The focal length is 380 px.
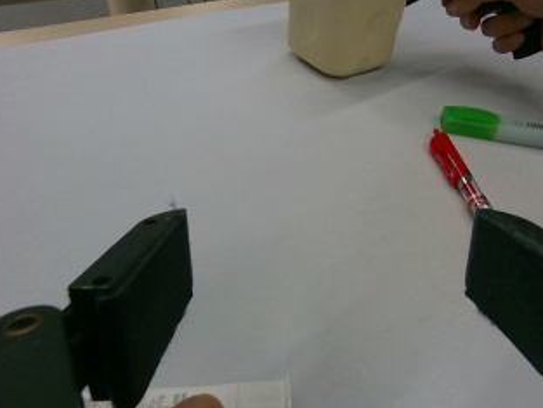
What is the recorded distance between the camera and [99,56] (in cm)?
35.9

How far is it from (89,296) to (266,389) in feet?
0.288

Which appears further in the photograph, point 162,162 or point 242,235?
point 162,162

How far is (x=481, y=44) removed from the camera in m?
0.428

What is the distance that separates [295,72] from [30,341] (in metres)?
0.334

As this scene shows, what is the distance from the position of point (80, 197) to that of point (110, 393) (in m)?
0.181

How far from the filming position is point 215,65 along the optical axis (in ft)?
1.172

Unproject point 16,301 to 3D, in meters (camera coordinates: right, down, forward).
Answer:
(-0.115, 0.044, 0.178)

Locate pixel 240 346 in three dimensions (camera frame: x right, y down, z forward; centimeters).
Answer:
(-1.3, 6.2, 16.5)

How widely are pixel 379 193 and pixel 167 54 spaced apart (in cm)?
25.3

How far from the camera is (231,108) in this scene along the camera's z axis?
0.991 feet

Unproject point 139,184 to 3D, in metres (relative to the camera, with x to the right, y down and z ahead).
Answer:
(-0.080, -0.012, 0.236)

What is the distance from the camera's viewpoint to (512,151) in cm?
27.6

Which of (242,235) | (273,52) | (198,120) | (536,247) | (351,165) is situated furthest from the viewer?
(273,52)

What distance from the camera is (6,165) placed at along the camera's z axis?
24.4 cm

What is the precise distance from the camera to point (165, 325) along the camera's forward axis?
0.081 metres

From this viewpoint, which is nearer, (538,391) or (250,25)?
(538,391)

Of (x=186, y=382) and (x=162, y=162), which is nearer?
(x=186, y=382)

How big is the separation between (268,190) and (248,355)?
10.5 cm

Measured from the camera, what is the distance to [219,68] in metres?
0.352

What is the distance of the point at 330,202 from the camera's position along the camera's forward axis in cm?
23.0

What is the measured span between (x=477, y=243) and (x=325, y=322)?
0.326 feet

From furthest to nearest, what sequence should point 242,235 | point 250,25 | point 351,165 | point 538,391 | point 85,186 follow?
1. point 250,25
2. point 351,165
3. point 85,186
4. point 242,235
5. point 538,391
